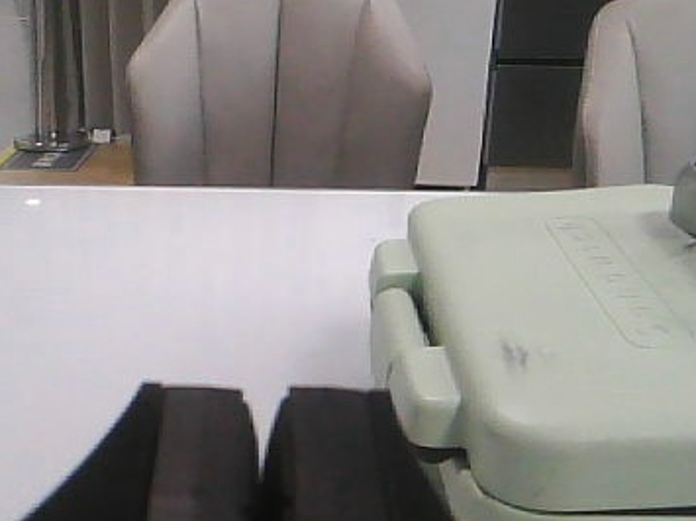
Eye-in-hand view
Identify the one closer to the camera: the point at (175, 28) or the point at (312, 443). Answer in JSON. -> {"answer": "point at (312, 443)"}
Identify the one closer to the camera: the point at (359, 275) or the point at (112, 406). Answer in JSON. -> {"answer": "point at (112, 406)"}
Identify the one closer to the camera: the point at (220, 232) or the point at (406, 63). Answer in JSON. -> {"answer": "point at (220, 232)"}
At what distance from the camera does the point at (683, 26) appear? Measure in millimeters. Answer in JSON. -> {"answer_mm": 1393}
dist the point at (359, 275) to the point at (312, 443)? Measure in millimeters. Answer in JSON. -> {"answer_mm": 636}
